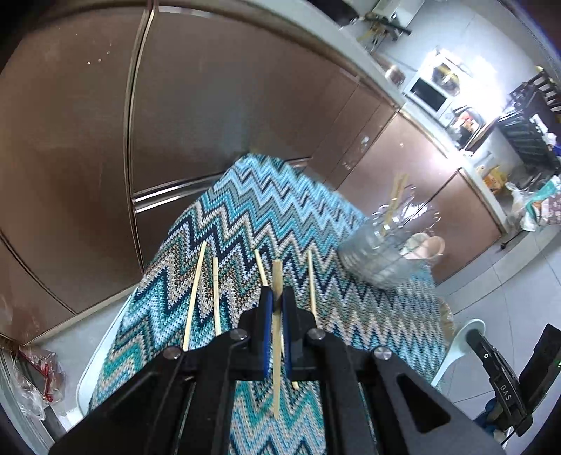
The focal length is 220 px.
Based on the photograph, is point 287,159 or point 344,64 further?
point 287,159

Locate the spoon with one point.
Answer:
(459, 343)

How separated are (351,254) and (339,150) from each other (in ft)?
2.007

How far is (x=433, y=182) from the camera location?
0.889 meters

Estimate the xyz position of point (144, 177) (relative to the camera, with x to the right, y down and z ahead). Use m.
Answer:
(-0.219, -0.094, 0.295)

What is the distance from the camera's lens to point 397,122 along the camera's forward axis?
0.892 m

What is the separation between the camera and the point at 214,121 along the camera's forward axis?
1.015ft

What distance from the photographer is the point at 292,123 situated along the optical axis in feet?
1.505

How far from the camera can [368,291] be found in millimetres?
352

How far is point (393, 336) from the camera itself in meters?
0.311

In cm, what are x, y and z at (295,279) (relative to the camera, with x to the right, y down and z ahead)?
(2.6, 6.4, 30.3)

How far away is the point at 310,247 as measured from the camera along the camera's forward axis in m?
0.358

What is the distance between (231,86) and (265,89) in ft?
0.248

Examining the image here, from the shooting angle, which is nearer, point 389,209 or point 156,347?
point 156,347

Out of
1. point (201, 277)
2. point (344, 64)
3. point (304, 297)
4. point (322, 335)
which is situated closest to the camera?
point (322, 335)

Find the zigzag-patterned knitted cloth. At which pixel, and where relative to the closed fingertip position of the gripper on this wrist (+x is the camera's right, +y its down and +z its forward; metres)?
(245, 217), offset (-0.049, -0.062, 0.198)

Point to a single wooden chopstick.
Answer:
(277, 336)

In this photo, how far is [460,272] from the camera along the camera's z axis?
896 mm

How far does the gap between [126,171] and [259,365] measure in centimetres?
32.7

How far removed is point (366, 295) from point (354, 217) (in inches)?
7.97
